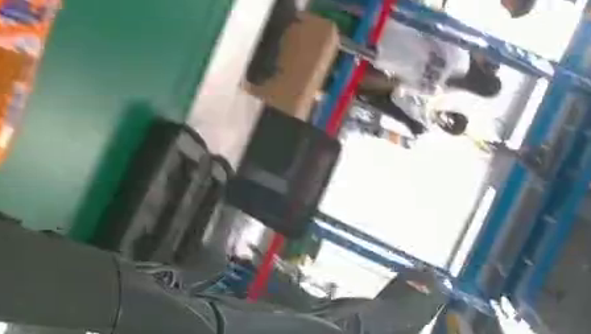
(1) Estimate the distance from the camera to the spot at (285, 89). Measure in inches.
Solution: 47.6 in
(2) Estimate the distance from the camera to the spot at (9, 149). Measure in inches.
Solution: 20.0 in
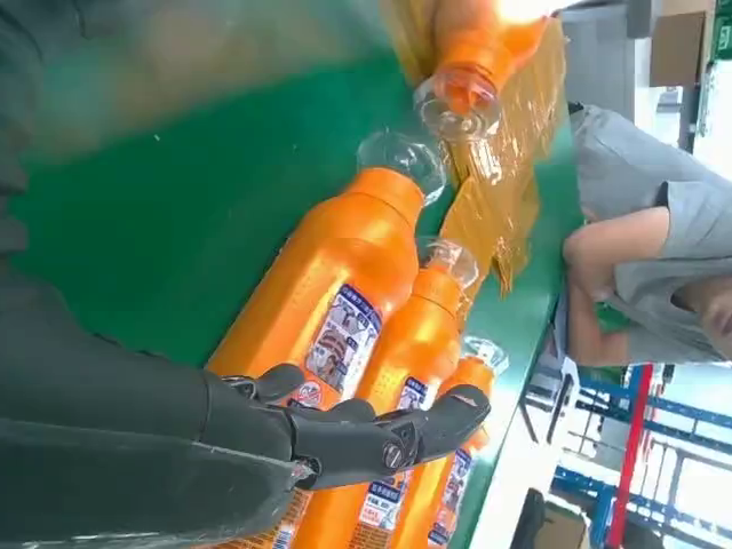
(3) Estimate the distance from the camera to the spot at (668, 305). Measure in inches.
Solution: 34.8 in
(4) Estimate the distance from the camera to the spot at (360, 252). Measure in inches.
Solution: 10.6 in
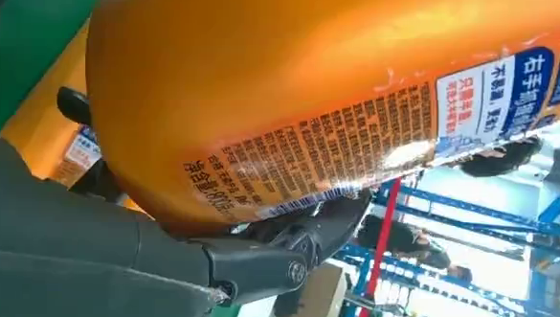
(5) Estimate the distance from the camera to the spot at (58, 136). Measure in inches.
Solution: 10.2 in
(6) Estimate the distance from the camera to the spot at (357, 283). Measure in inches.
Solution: 97.2 in
